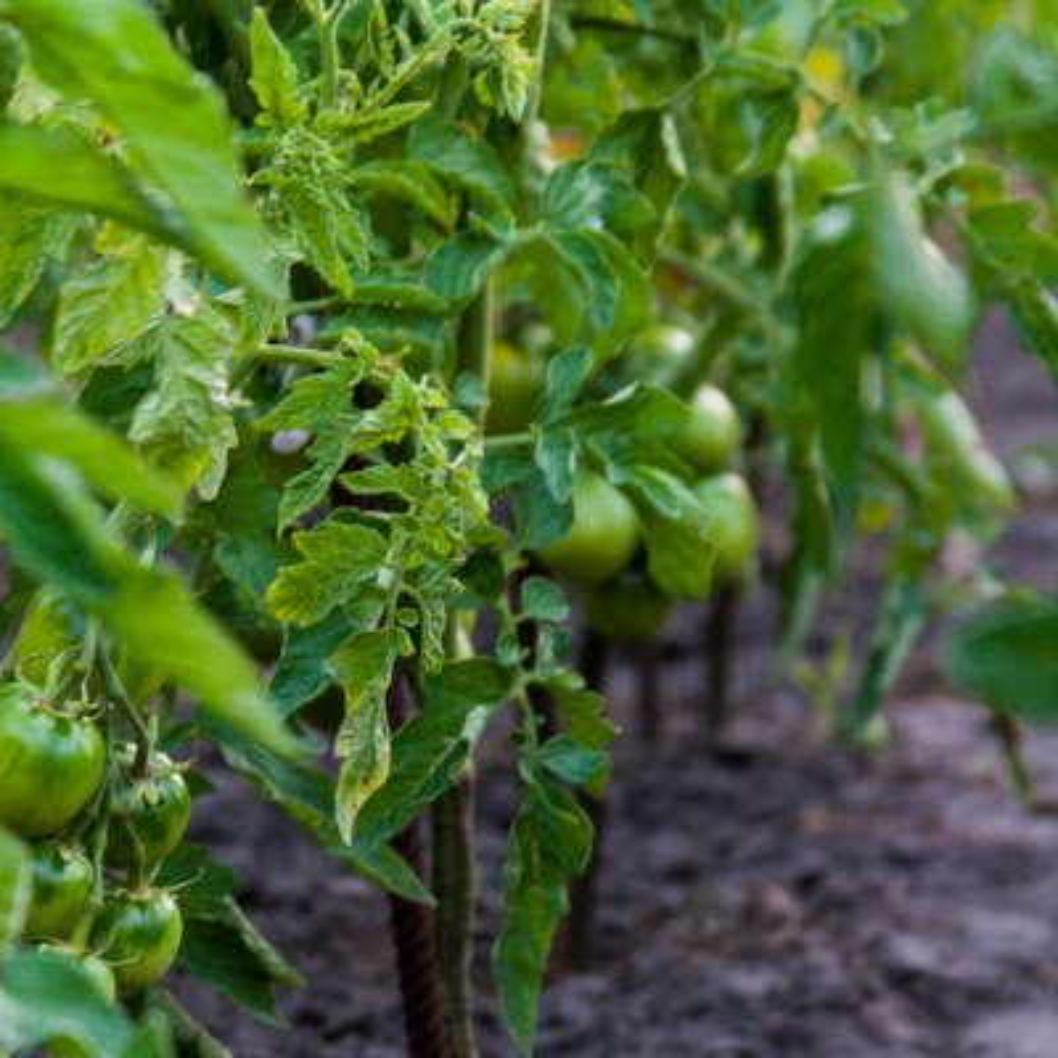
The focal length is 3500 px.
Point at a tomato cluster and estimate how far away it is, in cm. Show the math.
Location: (78, 818)
Opposite edges: (25, 620), (149, 985)
Size in the image = √((149 - 25)² + (985 - 620)²) = 385 px
True size ≈ 16.5 cm
Distance from the camera = focal length · true size / size in the image = 3500 · 16.5 / 385 = 150.0 cm
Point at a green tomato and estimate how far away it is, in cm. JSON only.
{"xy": [27, 763], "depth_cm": 145.8}
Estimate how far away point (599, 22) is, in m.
1.928
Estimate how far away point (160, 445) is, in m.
1.425
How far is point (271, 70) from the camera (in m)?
1.493
